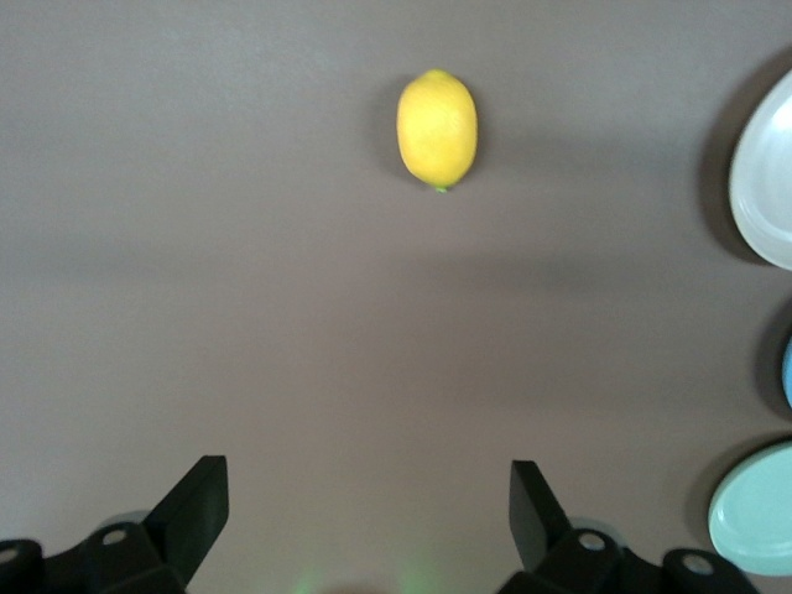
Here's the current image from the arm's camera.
The breadth of the lemon at 436,130 is about 6.3 cm.
The maximum extent of the lemon at 436,130 is roughly 9.0 cm.
The distance from the camera to the lemon at 436,130 is 35.5 cm.
